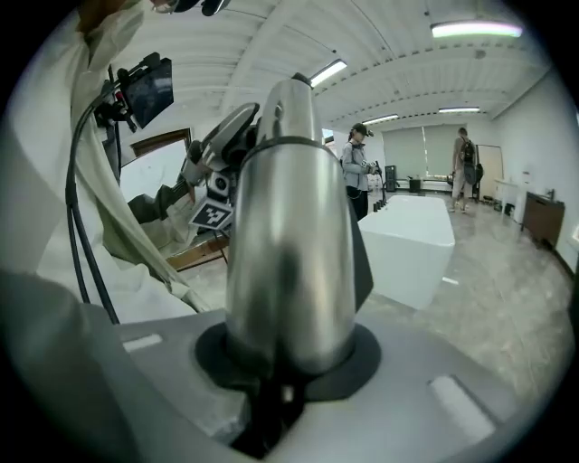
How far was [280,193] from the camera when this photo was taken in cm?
6.3

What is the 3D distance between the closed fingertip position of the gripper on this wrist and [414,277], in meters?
1.056

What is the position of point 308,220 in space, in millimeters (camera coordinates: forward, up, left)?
(62, 5, -8)

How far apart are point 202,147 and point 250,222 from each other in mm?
194

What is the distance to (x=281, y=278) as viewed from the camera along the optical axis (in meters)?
0.059

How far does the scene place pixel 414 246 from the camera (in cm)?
65.6

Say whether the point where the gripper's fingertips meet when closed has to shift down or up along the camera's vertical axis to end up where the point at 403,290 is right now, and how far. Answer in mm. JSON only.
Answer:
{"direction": "down", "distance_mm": 397}

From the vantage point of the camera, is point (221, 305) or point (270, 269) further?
point (221, 305)

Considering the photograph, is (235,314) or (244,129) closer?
(235,314)

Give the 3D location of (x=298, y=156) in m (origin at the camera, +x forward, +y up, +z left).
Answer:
(0.065, 0.038, -0.004)

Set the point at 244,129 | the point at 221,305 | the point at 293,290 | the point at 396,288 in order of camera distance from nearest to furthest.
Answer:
the point at 293,290, the point at 244,129, the point at 396,288, the point at 221,305

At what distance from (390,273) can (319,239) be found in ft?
3.645

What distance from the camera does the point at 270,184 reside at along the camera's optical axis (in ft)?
0.211

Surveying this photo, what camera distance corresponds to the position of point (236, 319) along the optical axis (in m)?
0.062

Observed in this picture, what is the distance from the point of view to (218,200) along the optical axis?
16.6 centimetres

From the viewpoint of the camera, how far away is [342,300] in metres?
0.062

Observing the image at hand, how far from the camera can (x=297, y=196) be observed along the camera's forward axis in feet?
0.206

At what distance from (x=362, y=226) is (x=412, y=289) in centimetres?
60.1

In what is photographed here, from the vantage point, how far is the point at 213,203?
160mm

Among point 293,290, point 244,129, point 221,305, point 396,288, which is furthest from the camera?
point 221,305

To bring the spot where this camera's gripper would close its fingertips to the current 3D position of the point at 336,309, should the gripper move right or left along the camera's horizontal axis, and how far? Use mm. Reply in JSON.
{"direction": "right", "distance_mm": 30}

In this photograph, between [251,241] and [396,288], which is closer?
[251,241]

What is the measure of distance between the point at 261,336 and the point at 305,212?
66 mm

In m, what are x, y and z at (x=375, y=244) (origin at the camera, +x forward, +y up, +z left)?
(0.876, -0.103, -0.604)

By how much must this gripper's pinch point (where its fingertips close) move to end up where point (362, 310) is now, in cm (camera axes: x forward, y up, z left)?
(78.1, -56.5, -55.5)

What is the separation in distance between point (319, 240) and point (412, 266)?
1.031m

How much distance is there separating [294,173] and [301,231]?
0.029 meters
